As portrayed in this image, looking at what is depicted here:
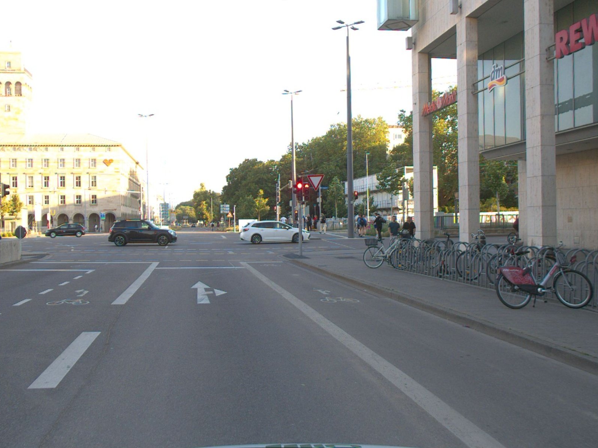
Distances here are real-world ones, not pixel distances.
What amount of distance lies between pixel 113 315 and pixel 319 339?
3.90m

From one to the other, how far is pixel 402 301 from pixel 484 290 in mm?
2290

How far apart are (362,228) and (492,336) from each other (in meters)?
36.9

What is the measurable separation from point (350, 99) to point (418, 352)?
37.8 m

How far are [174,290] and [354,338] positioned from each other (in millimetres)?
6707

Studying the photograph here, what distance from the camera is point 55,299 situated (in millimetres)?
12126

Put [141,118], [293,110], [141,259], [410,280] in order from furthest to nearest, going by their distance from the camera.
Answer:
[141,118] > [293,110] > [141,259] > [410,280]

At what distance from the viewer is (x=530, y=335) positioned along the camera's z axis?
784 cm

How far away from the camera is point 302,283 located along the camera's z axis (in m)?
16.1

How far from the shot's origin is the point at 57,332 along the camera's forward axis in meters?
8.44

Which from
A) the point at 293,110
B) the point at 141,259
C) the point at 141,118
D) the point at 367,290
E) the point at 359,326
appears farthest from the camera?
the point at 141,118

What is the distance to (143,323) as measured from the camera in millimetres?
9286

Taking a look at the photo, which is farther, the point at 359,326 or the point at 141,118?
the point at 141,118

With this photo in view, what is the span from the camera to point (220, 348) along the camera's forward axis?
739cm

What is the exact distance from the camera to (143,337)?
321 inches

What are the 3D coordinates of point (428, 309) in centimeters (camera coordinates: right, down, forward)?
(233, 147, 1095)

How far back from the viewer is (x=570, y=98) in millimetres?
23095

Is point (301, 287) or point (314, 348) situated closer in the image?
point (314, 348)

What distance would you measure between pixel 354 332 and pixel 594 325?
3.41m

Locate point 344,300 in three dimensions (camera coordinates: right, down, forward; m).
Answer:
(0.92, 1.49, 12.35)

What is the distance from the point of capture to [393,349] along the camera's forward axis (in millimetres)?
7517

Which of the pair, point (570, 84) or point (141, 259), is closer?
point (570, 84)

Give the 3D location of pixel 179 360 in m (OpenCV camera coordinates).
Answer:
(-1.37, 1.50, 6.91)
